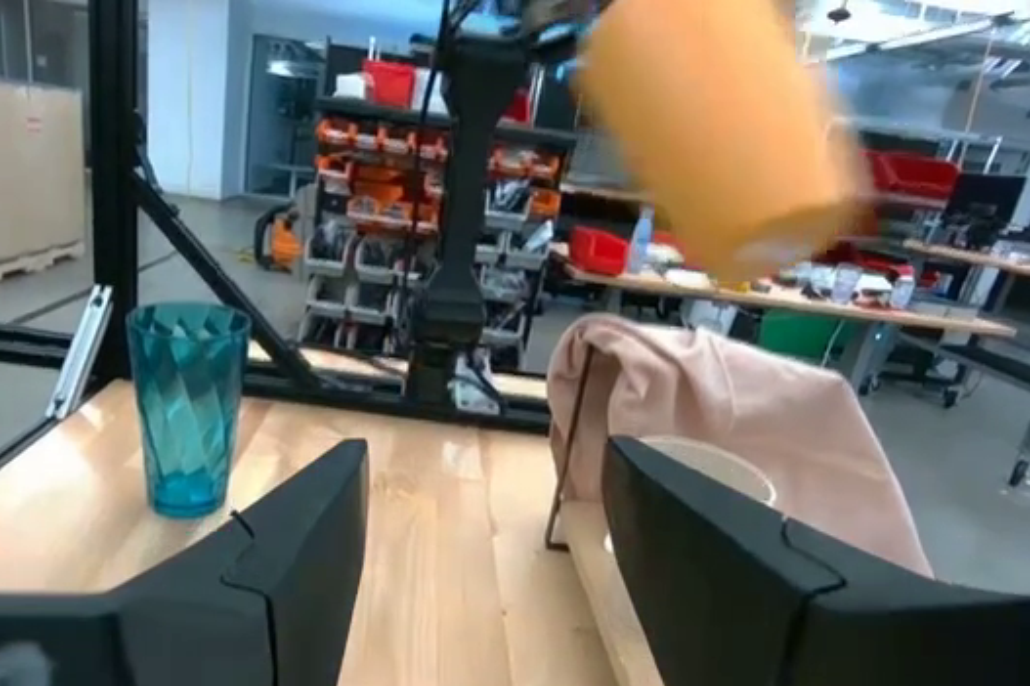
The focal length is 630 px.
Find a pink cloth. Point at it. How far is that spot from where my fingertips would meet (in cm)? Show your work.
Where the fingertips would meet: pixel (484, 461), depth ≈ 10.9 cm
Pink cloth: pixel (690, 384), depth ≈ 43.6 cm
Ahead = object depth - fingertip depth = 43.6 - 10.9 = 32.7 cm
Right of the fingertips ≈ 17.5 cm
Down from the fingertips ≈ 0.2 cm
Straight-line distance = √(ahead² + right² + down²) = √(32.7² + 17.5² + 0.2²) = 37.1 cm
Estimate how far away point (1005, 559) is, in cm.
221.7
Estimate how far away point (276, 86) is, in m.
4.917
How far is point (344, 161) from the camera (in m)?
2.253
